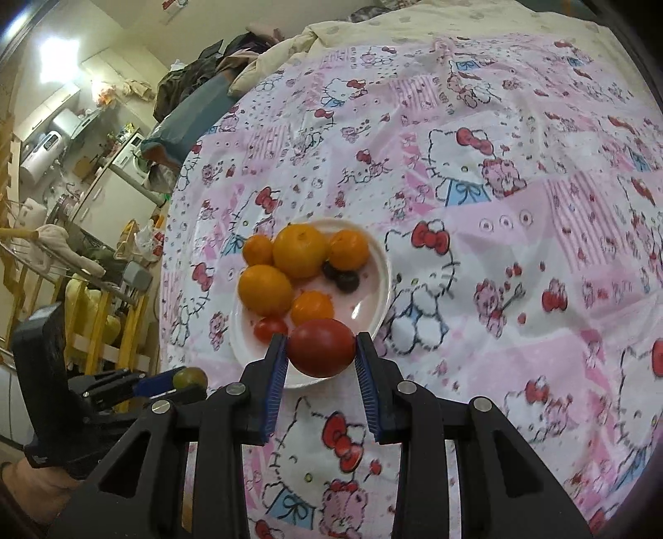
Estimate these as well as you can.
(1) Can you tell me whether point <307, 441> or point <326, 115> is closer to the camera? Tell me briefly.
Solution: Point <307, 441> is nearer.
(2) distance from camera to point <260, 229> in cm? Tell me briefly.
Solution: That's 36.9 centimetres.
(3) What's the z-distance of point <349, 314> from the camera in cm? Tell me briefly.
Solution: The depth is 25.5 centimetres.
(4) Figure out whether point <169, 117> or point <280, 358> is nearer the camera. Tell me briefly.
Solution: It looks like point <280, 358> is nearer.
(5) distance point <280, 358> and point <307, 441>
Measure in cm. Tell me briefly.
Solution: About 16.4 centimetres.
(6) What's the range from the camera to point <454, 257> in cm? Tell me briefly.
Solution: It's 21.2 centimetres away.
